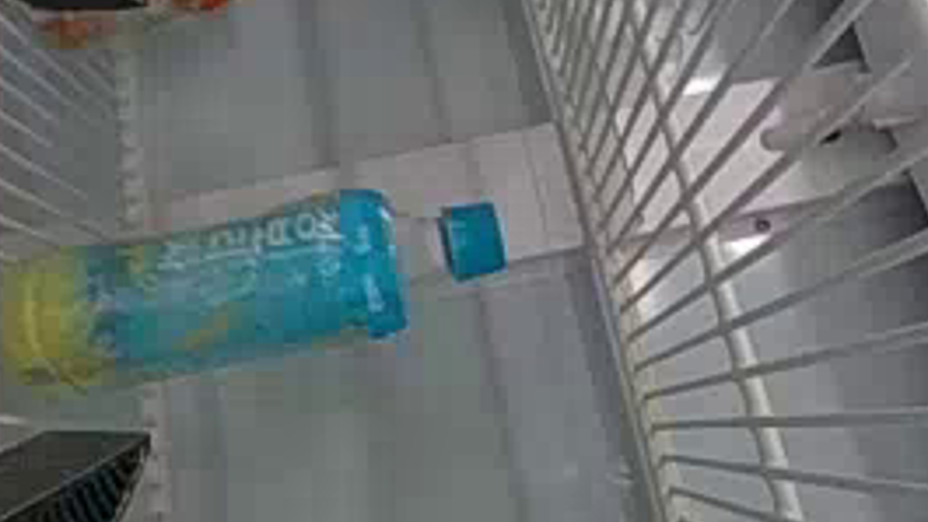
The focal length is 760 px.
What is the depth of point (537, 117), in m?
0.505
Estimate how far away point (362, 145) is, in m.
0.505
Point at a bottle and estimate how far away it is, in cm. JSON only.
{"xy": [215, 296], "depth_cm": 29.7}
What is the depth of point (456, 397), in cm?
45.9
